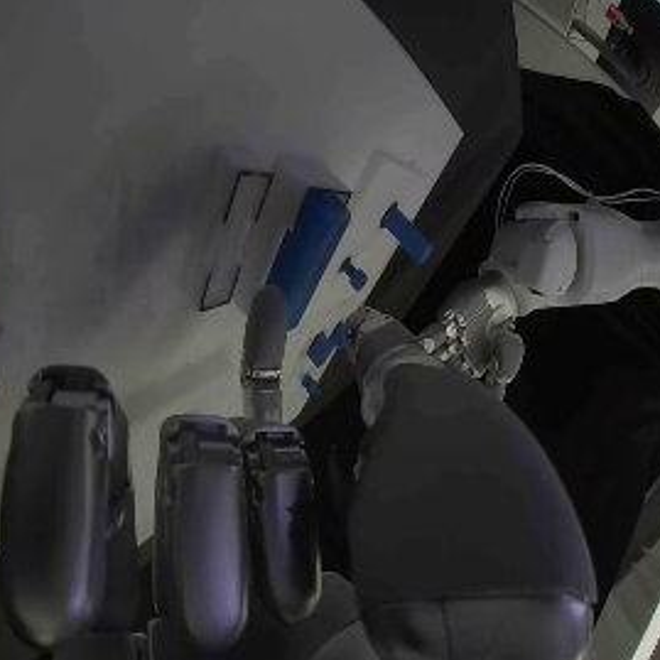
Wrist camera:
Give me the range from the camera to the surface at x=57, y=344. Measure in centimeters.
9.7 cm from the camera.
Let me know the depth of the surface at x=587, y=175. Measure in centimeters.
Depth: 101.0 cm.
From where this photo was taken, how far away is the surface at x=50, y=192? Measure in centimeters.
7.0 cm or so.
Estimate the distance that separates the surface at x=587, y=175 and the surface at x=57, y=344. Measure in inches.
That's roughly 58.9 in.
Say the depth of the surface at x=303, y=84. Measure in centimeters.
12.7 cm from the camera.
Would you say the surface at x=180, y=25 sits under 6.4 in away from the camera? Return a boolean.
true
